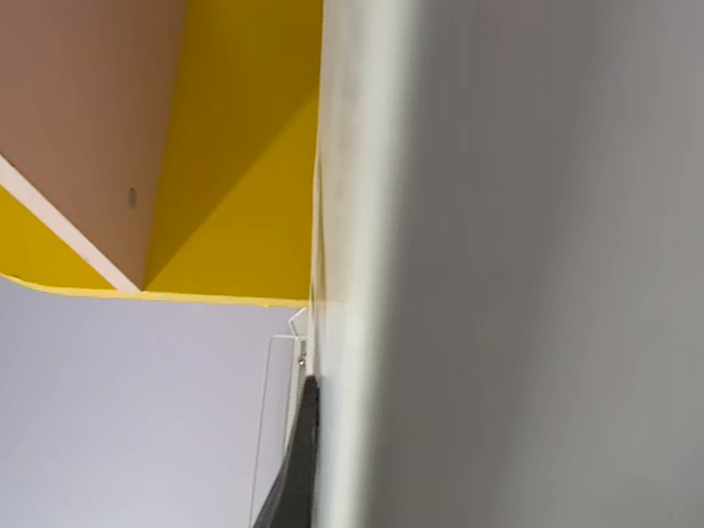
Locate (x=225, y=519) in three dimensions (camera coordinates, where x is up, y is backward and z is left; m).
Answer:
(-0.275, -0.771, 0.142)

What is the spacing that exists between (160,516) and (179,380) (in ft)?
0.49

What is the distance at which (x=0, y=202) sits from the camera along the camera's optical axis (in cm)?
39.0

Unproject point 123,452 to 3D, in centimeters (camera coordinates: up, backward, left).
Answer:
(-21.2, -81.2, 26.7)

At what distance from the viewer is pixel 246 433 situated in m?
0.80

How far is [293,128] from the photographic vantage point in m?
0.40

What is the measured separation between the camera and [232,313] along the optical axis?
0.86m

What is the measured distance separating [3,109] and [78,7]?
7.0cm

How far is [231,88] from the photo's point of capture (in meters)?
0.41

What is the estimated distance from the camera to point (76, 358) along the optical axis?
0.86 meters

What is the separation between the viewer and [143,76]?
363mm

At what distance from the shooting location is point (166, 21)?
393 millimetres

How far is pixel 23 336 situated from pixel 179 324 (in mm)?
195

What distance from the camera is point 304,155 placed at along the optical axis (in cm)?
38.8

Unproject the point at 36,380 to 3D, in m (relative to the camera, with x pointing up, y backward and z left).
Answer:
(-0.137, -0.854, 0.380)
